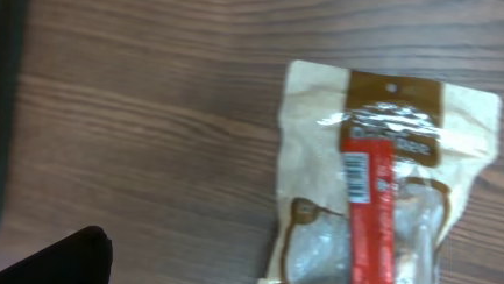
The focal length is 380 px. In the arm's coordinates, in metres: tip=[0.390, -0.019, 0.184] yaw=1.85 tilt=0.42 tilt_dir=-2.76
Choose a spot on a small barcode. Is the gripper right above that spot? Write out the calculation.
Small barcode: at (354, 158)
Going straight down, the gripper lands at: (314, 154)
Error right in the image: about 0.027 m
Error up in the image: about 0.000 m
Image right, in the arm's axes = (cos(yaw), sin(yaw)) = (cos(1.85), sin(1.85)) = (-0.276, 0.961)
Image up, in the arm's axes = (-sin(yaw), cos(yaw)) = (-0.961, -0.276)
Move = error right * image right + error up * image up = 0.027 * (-0.276, 0.961) + 0.000 * (-0.961, -0.276) = (-0.007, 0.026) m
New position = tip + move = (0.390, -0.019) + (-0.007, 0.026) = (0.383, 0.007) m
Distance to move = sqrt((-0.007)^2 + 0.026^2) = 0.027 m
Lined up (within 0.02 m)? 0.027 >= 0.02, so no
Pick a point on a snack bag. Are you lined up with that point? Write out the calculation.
Snack bag: at (390, 137)
Going straight down, the gripper lands at: (314, 154)
Error right in the image: about 0.052 m
Error up in the image: about 0.012 m
Image right, in the arm's axes = (cos(yaw), sin(yaw)) = (cos(1.85), sin(1.85)) = (-0.276, 0.961)
Image up, in the arm's axes = (-sin(yaw), cos(yaw)) = (-0.961, -0.276)
Move = error right * image right + error up * image up = 0.052 * (-0.276, 0.961) + 0.012 * (-0.961, -0.276) = (-0.026, 0.047) m
New position = tip + move = (0.390, -0.019) + (-0.026, 0.047) = (0.364, 0.028) m
Distance to move = sqrt((-0.026)^2 + 0.047^2) = 0.054 m
Lined up (within 0.02 m)? 0.054 >= 0.02, so no
